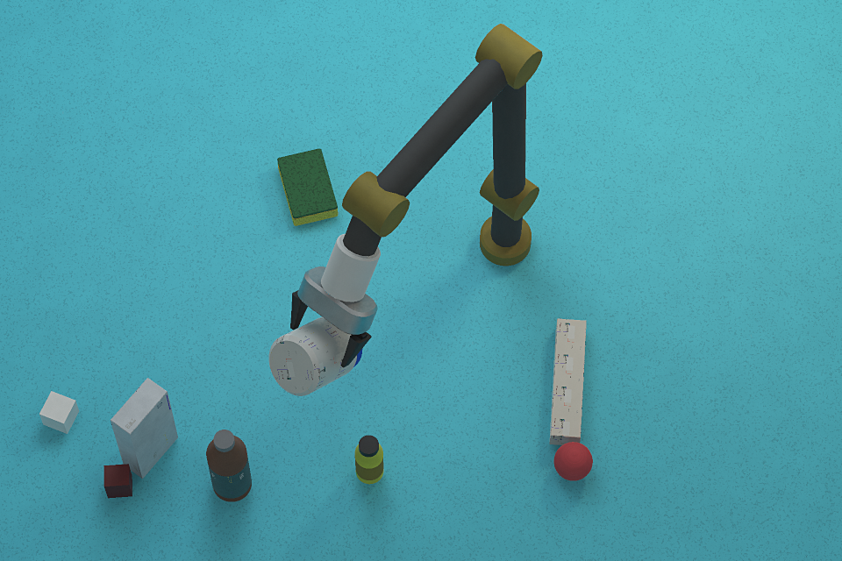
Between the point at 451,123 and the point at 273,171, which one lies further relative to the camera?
the point at 273,171

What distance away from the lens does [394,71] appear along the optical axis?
3.795m

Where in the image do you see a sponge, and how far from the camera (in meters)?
(307, 187), 3.661 meters

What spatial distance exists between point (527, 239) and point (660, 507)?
0.476 meters

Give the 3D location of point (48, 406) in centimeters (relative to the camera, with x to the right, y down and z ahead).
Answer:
(-56.4, 19.1, 348.0)

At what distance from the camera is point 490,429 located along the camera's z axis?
3.512 metres

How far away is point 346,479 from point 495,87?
28.10 inches

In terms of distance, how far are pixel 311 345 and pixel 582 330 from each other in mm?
554

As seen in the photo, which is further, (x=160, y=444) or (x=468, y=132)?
(x=468, y=132)

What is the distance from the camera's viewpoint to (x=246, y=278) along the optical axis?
3.624 meters

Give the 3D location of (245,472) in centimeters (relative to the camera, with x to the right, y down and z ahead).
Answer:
(-25.9, 28.2, 338.7)

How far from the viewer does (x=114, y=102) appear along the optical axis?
148.23 inches

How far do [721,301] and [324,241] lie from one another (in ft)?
2.082

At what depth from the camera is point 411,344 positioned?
3.575 metres

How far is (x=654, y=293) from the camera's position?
142.37 inches

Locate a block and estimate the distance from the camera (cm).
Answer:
(117, 480), 342.0 cm

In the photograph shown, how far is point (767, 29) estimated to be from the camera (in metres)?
3.835

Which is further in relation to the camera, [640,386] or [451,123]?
[640,386]

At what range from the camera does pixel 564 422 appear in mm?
3479
